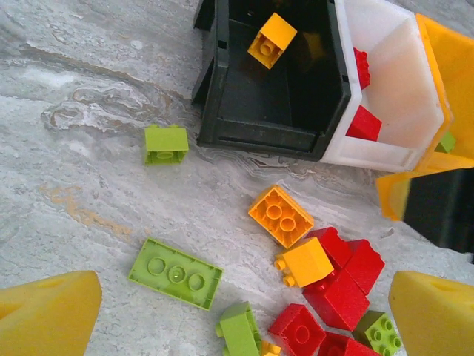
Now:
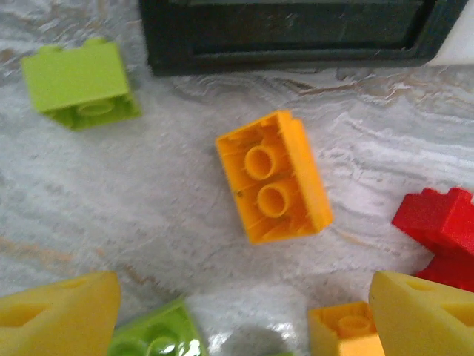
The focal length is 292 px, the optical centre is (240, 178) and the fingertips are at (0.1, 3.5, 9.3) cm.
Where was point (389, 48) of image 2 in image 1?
[302, 151]
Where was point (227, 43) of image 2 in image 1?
[233, 137]
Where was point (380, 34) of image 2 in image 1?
[298, 144]
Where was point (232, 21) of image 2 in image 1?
[238, 129]
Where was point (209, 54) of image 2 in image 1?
[226, 140]
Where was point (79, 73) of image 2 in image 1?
[168, 138]
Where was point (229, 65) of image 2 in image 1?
[232, 146]
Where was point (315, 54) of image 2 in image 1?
[271, 148]
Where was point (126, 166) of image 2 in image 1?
[168, 188]
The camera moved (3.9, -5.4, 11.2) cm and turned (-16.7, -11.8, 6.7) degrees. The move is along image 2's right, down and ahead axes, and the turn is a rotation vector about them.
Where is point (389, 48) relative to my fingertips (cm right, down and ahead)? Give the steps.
Match in image 1: (302, 151)
Lens distortion: small
Corrected for the turn = (302, 151) rotated by (16.7, 11.8, -6.7) degrees = (367, 42)
Disparity in x = 367 - 389 = -22 px
Pixels from centre = 367 - 240 = 127 px
Depth = (focal length · move right - pixels from centre · move ahead) / disparity = (292 · 3.9 - 127 · 11.2) / (-22) = (1138.8 - 1422.4) / (-22) = -283.6 / (-22) = 12.9 cm
Right of the camera = (x - centre x) · depth / focal length = (389 - 240) · 12.9 / 292 = 6.6 cm
Down from the camera = (y - centre y) · depth / focal length = (48 - 178) · 12.9 / 292 = -5.7 cm
Offset = (right, down, depth) - fingertips = (6.6, -5.7, 12.9) - (0.1, 3.5, 9.3) = (6.5, -9.2, 3.6) cm
Is that point where the fingertips would close? no
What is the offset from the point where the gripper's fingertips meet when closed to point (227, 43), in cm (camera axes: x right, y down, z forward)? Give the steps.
Match in image 1: (233, 137)
Lens distortion: small
Corrected for the turn = (233, 137) rotated by (16.7, 11.8, -6.7) degrees = (285, 40)
Disparity in x = 285 - 227 = 58 px
Pixels from centre = 285 - 240 = 45 px
Depth = (focal length · move right - pixels from centre · move ahead) / disparity = (292 · 3.9 - 45 · 11.2) / 58 = (1138.8 - 504) / 58 = 634.8 / 58 = 10.9 cm
Right of the camera = (x - centre x) · depth / focal length = (227 - 240) · 10.9 / 292 = -0.5 cm
Down from the camera = (y - centre y) · depth / focal length = (43 - 178) · 10.9 / 292 = -5.0 cm
Offset = (right, down, depth) - fingertips = (-0.5, -5.0, 10.9) - (0.1, 3.5, 9.3) = (-0.6, -8.5, 1.6) cm
Is that point where the fingertips would close? no
